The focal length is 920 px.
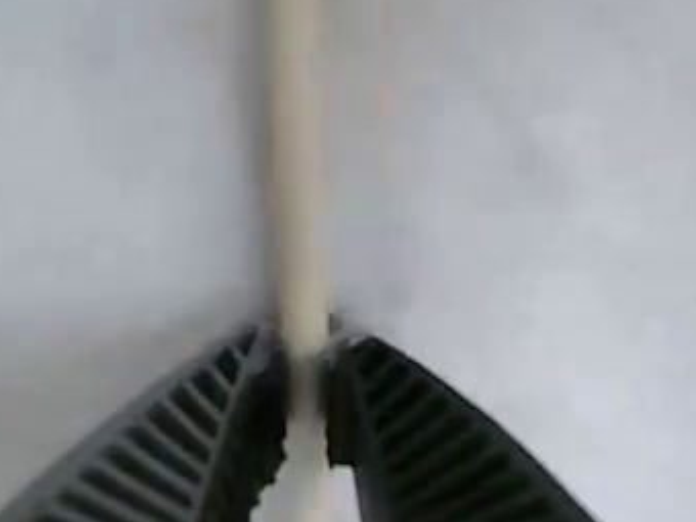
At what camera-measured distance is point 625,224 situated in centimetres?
11.1

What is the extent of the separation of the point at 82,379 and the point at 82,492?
22 millimetres

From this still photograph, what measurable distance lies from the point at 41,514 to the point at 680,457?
93 millimetres

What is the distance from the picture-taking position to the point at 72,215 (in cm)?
10.0

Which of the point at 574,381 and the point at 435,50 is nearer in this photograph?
the point at 435,50

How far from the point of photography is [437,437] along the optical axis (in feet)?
0.349

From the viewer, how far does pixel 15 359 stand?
0.366 feet

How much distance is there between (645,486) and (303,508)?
0.052 metres

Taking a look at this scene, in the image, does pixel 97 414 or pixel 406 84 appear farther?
pixel 97 414

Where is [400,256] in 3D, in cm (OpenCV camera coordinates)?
(0.6, -0.1, 11.0)

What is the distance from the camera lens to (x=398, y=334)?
11.7 centimetres

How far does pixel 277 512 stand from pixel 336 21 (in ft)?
0.242

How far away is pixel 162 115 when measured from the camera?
94 mm

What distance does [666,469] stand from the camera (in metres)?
0.142

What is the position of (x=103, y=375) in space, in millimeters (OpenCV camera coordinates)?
(-30, 14, 115)

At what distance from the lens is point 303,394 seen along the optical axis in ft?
0.395

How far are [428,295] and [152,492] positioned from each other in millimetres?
39

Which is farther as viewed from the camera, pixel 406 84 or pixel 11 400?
pixel 11 400

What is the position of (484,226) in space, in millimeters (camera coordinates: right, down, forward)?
(16, -4, 108)

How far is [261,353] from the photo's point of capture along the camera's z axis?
0.114m

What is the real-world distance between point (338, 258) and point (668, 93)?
0.137 feet
